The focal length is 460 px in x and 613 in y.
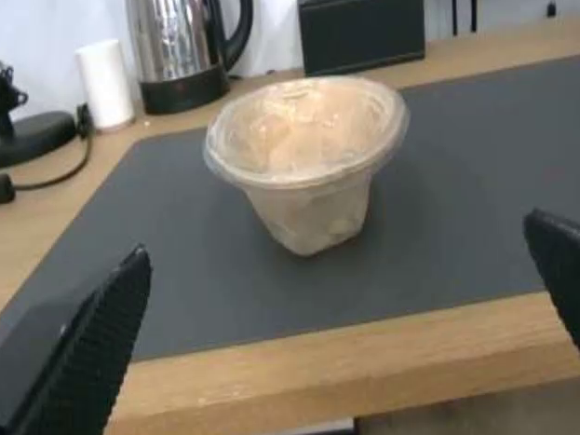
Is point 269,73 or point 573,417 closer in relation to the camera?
point 269,73

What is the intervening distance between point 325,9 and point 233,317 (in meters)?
0.518

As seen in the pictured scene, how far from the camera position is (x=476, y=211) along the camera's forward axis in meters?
0.326

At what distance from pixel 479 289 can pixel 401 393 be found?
0.074 meters

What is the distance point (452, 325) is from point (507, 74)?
442mm

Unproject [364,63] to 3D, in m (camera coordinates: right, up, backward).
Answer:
(0.121, 0.188, -0.732)

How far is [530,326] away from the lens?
0.226m

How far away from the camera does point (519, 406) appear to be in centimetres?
121.2

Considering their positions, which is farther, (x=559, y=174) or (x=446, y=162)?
(x=446, y=162)

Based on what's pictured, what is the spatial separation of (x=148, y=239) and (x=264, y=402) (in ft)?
0.673

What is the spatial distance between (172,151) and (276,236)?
315 millimetres

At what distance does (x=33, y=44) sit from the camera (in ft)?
2.782

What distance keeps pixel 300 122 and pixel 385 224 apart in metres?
0.124

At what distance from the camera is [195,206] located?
16.80 inches

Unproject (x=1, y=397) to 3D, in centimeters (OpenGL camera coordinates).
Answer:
(-4.6, -2.2, -7.3)

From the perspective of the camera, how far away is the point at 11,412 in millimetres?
71

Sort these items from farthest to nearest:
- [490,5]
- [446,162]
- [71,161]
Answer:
[490,5], [71,161], [446,162]

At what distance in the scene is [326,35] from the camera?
0.715m

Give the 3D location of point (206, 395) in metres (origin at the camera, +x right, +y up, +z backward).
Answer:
(-0.042, -0.067, -0.231)

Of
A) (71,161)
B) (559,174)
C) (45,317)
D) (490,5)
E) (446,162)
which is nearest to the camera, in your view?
(45,317)

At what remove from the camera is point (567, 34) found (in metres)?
0.695

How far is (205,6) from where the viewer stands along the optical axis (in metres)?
0.720

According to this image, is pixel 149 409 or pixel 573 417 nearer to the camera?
pixel 149 409
